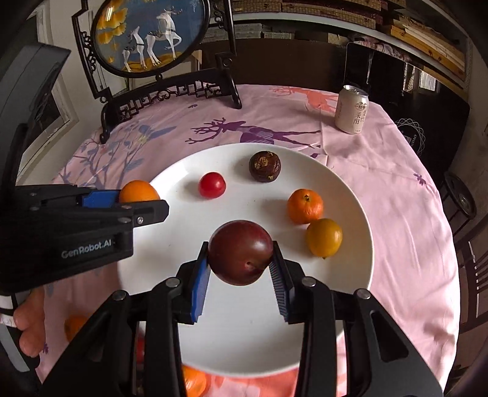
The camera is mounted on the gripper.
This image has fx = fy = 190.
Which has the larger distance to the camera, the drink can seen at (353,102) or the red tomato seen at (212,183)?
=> The drink can.
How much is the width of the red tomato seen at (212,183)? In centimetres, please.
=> Approx. 3.2cm.
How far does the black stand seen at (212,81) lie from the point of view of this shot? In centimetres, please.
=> Approx. 41.1cm.
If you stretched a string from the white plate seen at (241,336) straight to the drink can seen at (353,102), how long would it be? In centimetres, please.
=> Approx. 38.6cm.
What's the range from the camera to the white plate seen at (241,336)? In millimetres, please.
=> Approx. 129mm.
